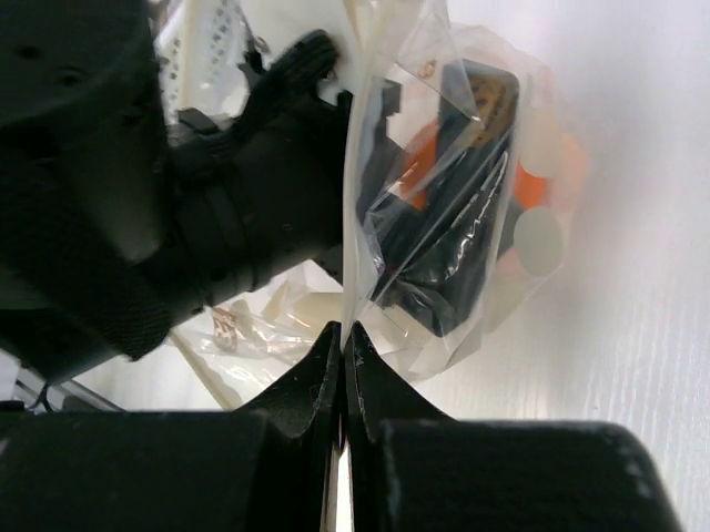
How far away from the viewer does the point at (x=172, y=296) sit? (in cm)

13.0 cm

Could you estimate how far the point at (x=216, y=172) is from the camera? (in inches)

5.2 in

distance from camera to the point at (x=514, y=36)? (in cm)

28.2 cm

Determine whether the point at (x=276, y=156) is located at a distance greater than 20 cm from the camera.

no

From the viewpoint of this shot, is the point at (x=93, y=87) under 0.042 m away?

no

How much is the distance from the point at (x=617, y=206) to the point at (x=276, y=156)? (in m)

0.188 m

